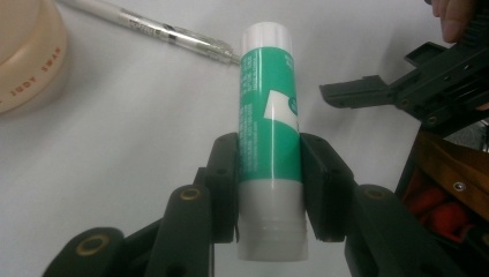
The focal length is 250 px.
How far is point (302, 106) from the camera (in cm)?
20.3
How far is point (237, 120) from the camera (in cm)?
18.7
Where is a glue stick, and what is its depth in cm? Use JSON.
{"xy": [272, 215], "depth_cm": 7.6}
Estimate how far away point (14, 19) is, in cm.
11.8
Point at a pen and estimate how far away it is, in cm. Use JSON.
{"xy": [202, 44], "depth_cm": 19.0}
